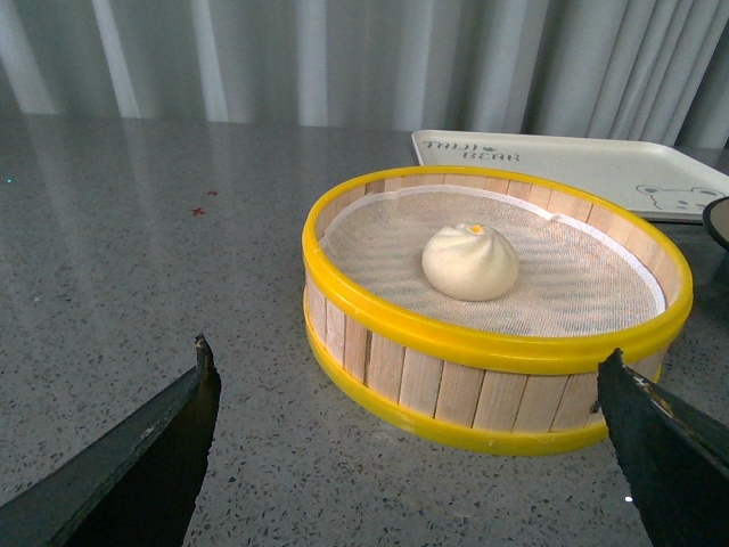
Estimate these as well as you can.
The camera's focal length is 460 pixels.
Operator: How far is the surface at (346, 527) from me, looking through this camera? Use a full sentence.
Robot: The camera is separated from the surface at (346, 527) by 17.9 centimetres.
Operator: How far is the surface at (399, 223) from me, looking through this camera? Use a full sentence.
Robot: The camera is separated from the surface at (399, 223) by 34.7 centimetres.
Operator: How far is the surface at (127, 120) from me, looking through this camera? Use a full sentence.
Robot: The camera is separated from the surface at (127, 120) by 71.0 centimetres.
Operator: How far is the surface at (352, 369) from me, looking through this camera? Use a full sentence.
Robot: The camera is separated from the surface at (352, 369) by 22.4 centimetres.
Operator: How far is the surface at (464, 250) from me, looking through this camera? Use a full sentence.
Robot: The camera is separated from the surface at (464, 250) by 26.0 centimetres.
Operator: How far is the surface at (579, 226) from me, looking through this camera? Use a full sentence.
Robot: The camera is separated from the surface at (579, 226) by 33.0 centimetres.
